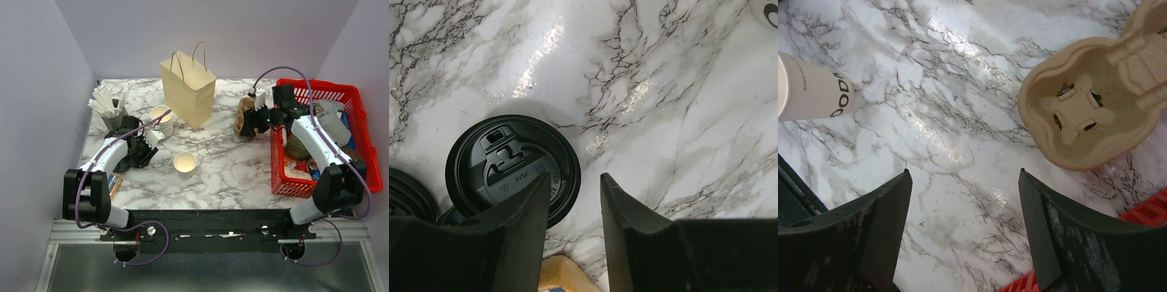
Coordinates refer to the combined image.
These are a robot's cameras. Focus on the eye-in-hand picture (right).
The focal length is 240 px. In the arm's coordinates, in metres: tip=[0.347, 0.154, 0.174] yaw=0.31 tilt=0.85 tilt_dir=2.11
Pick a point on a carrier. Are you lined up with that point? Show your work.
Carrier: pixel (1088, 103)
Where the gripper would land if lowered straight down: (1000, 155)
Error right in the image ≈ 0.095 m
Error up in the image ≈ 0.058 m
Image right, in the arm's axes = (cos(yaw), sin(yaw)) = (cos(0.31), sin(0.31)) = (0.952, 0.305)
Image up, in the arm's axes = (-sin(yaw), cos(yaw)) = (-0.305, 0.952)
Move = error right × image right + error up × image up = 0.095 × (0.952, 0.305) + 0.058 × (-0.305, 0.952) = (0.073, 0.084) m
New position = tip + move = (0.347, 0.154) + (0.073, 0.084) = (0.420, 0.238) m
Distance to move = √(0.073² + 0.084²) = 0.111 m
Lined up (within 0.02 m)? 0.111 ≥ 0.02, so no
